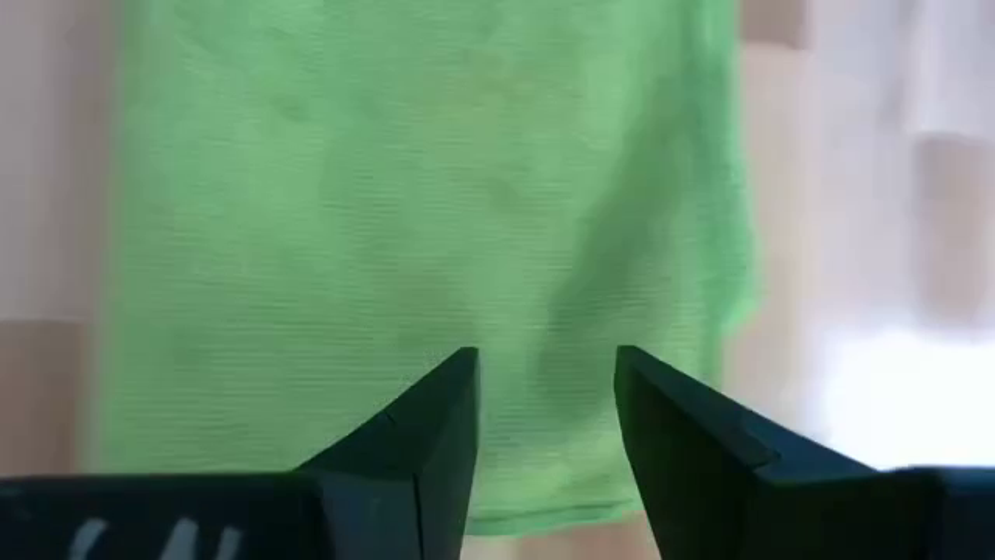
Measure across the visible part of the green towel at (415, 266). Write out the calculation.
True span ≈ 16.3 cm
Edge pixels: (111, 266), (750, 266)
Apparent span = 750 − 111 = 639 px
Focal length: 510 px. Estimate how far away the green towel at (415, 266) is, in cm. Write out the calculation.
Depth = focal length × true span ÷ apparent span = 510 × 16.3 ÷ 639 = 13.0 cm
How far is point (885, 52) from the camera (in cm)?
16.8
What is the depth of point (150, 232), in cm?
11.1
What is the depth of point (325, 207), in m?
0.121
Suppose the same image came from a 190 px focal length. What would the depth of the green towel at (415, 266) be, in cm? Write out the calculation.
Depth = focal length × true span ÷ apparent span = 190 × 16.3 ÷ 639 = 4.8 cm
